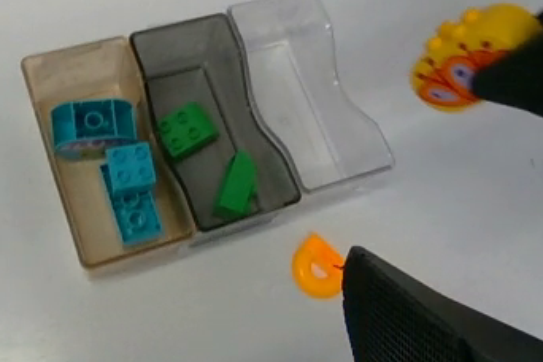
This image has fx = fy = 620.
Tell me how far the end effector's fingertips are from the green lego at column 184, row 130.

34.7 cm in a straight line.

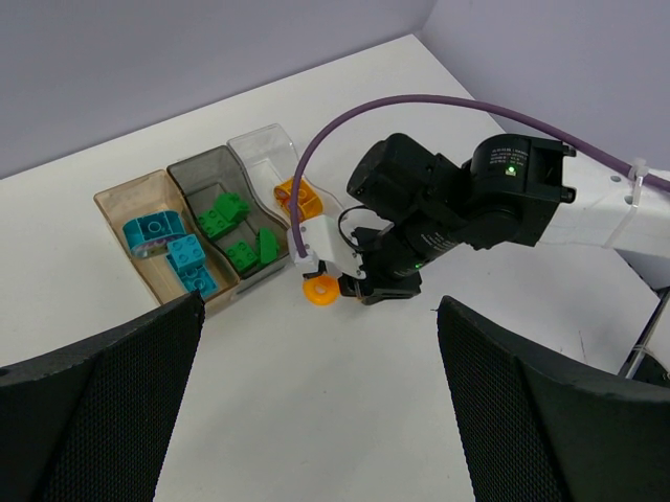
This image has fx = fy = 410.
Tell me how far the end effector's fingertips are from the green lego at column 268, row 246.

35.5 cm in a straight line.

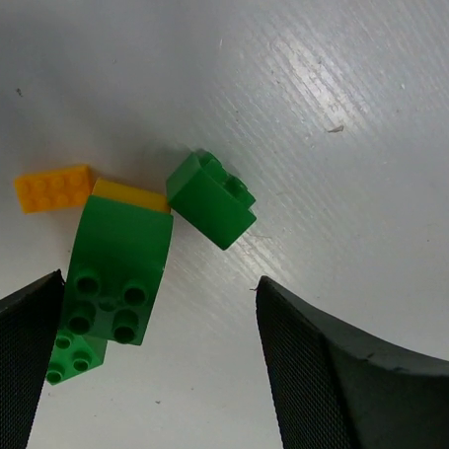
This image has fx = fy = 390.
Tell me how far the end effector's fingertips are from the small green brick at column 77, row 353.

7.2 cm in a straight line.

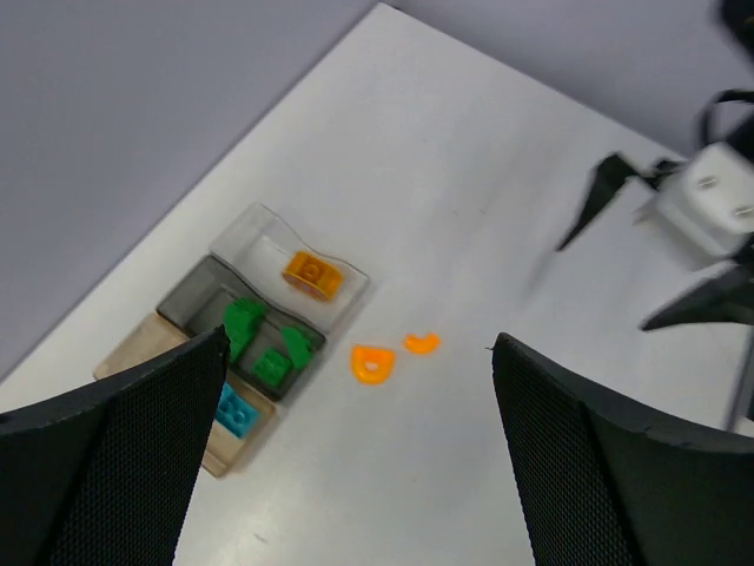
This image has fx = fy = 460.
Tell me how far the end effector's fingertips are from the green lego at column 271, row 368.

36.3 cm in a straight line.

